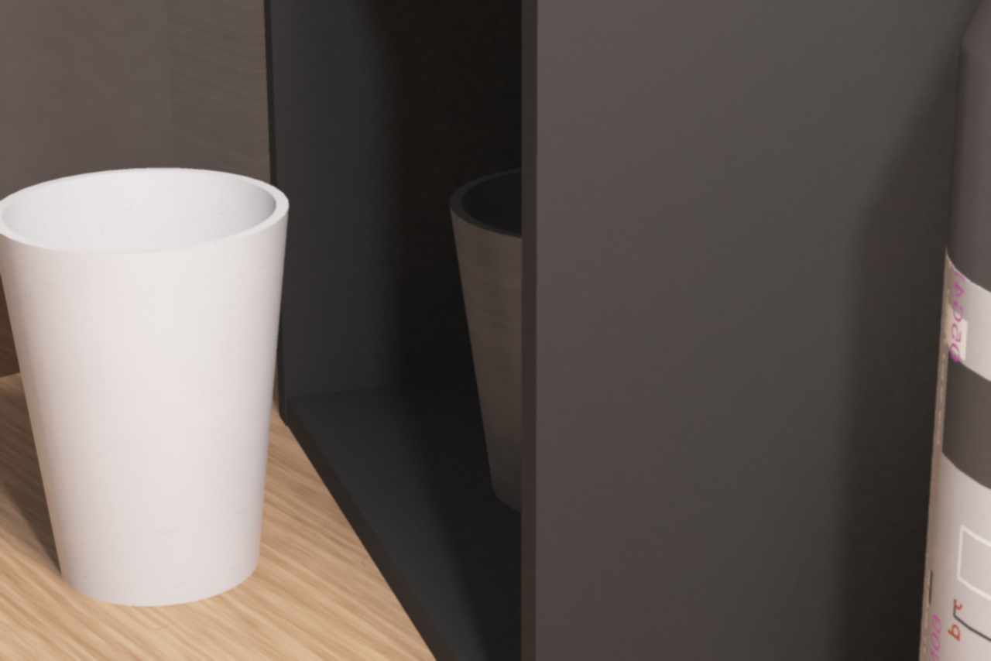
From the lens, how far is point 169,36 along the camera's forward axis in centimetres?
389.2

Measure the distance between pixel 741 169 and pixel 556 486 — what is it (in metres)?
0.075

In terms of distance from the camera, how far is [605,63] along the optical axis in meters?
0.450

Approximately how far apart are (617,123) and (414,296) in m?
0.265

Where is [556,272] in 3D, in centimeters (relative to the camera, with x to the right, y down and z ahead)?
(1.2, -1.2, 46.1)

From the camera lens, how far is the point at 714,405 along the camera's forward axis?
1.583ft

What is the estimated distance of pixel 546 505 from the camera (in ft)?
1.568

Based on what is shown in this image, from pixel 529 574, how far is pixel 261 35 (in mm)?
3282

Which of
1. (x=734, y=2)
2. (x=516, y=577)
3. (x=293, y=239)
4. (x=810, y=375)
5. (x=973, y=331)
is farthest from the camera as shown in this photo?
(x=293, y=239)

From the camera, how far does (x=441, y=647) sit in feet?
1.852

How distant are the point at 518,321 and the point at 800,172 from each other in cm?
14.5

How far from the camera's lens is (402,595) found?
59.6 cm

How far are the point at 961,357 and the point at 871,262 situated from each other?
4.19 inches

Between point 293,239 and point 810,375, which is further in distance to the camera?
point 293,239

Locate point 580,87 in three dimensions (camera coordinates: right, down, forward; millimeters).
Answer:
(16, -47, 450)

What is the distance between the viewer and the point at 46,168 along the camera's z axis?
3.940m

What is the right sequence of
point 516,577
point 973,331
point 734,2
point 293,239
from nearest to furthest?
point 973,331 → point 734,2 → point 516,577 → point 293,239

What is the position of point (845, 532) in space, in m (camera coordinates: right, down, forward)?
(0.075, 0.044, 0.503)

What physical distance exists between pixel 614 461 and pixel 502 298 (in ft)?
0.425

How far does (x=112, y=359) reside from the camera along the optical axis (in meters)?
0.568

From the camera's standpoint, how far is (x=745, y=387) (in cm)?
48.3

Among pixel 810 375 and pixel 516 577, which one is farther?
pixel 516 577

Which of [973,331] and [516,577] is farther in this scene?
[516,577]
